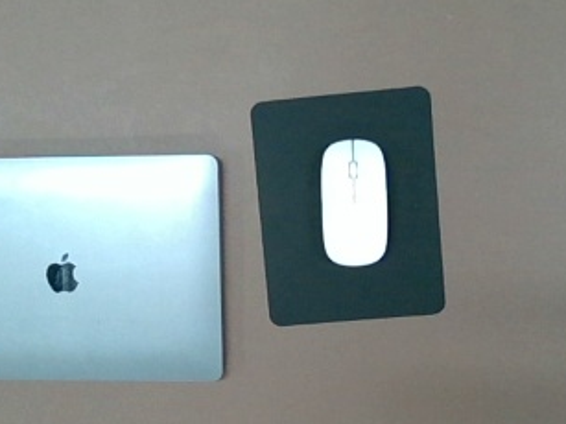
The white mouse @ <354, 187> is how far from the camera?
64.2 centimeters
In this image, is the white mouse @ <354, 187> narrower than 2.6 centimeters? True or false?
False
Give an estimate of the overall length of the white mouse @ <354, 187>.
11.5 centimeters
